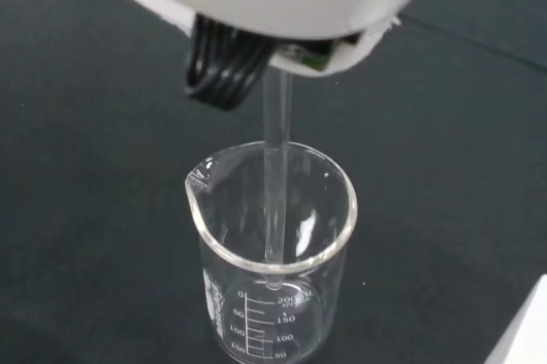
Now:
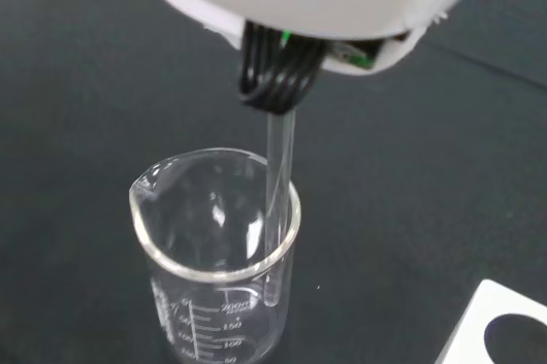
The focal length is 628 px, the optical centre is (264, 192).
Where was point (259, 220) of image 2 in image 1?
[312, 216]
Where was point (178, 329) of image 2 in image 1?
[230, 322]
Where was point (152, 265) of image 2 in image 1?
[207, 255]
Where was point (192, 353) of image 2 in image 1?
[242, 347]
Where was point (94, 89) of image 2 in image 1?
[135, 88]
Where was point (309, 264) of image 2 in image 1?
[354, 261]
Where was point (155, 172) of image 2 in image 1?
[208, 165]
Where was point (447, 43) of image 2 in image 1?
[487, 43]
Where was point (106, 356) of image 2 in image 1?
[155, 350]
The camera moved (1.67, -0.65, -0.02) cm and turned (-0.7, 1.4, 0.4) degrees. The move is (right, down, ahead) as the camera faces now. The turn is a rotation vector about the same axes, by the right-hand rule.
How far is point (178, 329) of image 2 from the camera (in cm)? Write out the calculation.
In image 1: (230, 322)
Lens distortion: small
Corrected for the turn = (230, 322) rotated by (0.7, -1.4, -0.4) degrees = (216, 315)
Disparity in x = 216 - 178 = 38 px
Pixels from centre = 216 - 264 = -48 px
Depth = (focal length * move right - pixels from centre * move ahead) / disparity = (628 * 1.67 - (-48) * (-0.02)) / 38 = (1048.76 - 0.96) / 38 = 1047.8 / 38 = 27.6 cm
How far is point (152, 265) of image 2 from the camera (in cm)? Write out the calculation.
In image 1: (207, 255)
Lens distortion: small
Corrected for the turn = (207, 255) rotated by (0.7, -1.4, -0.4) degrees = (192, 248)
Disparity in x = 192 - 152 = 40 px
Pixels from centre = 192 - 264 = -72 px
Depth = (focal length * move right - pixels from centre * move ahead) / disparity = (628 * 1.67 - (-72) * (-0.02)) / 40 = (1048.76 - 1.44) / 40 = 1047.32 / 40 = 26.2 cm
